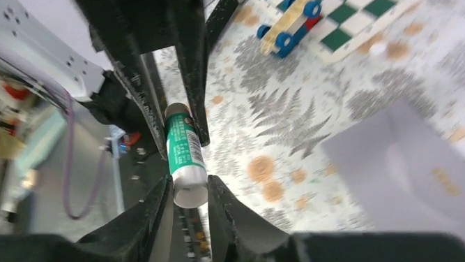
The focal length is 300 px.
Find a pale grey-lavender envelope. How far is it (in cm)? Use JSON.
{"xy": [387, 154], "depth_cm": 34.9}
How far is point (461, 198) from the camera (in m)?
0.29
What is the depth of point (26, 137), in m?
1.01
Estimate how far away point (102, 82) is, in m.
0.55
